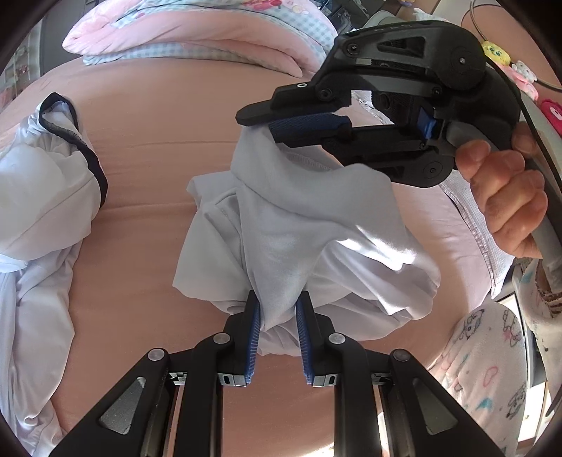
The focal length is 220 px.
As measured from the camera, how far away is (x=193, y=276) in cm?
13.3

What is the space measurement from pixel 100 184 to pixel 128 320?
111 millimetres

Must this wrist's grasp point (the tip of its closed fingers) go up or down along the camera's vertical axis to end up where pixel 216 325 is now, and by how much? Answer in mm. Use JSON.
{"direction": "down", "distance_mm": 30}

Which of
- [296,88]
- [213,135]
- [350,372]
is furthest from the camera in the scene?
[213,135]

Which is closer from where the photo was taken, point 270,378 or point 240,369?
point 240,369

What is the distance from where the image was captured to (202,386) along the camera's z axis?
0.055m

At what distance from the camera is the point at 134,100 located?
0.274m

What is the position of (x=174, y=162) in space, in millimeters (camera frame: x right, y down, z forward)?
(-122, -91, 222)

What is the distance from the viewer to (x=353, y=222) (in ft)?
0.331

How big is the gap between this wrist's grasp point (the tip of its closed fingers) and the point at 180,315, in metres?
0.078

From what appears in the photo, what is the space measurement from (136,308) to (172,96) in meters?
0.381

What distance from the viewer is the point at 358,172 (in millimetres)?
101

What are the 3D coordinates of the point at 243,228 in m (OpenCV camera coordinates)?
(-0.020, -0.007, 0.126)

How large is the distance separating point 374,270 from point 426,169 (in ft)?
0.234

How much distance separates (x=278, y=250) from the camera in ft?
0.374

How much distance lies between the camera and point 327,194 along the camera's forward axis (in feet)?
0.340

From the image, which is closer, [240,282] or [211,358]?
[211,358]

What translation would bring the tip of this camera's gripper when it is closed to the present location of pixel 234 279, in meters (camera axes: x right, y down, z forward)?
(-0.027, -0.010, 0.000)

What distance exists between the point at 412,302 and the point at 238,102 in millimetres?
411

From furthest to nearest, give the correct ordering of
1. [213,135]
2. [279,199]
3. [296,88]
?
[213,135] > [279,199] > [296,88]

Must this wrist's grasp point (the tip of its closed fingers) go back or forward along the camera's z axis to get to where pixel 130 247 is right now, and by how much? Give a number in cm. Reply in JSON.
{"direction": "forward", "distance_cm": 2.5}

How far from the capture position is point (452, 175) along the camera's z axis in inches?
16.43

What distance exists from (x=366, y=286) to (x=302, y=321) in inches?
2.08

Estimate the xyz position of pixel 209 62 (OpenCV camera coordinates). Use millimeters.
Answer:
(-212, -552, 474)

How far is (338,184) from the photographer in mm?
103

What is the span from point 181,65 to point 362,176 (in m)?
0.643

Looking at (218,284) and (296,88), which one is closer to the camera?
(296,88)
